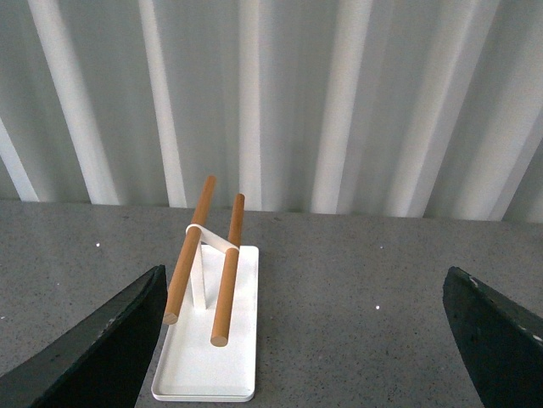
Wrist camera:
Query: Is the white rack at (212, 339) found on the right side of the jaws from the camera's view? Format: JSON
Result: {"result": false}
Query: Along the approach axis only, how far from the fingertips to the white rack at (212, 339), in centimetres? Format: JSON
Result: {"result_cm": 11.7}
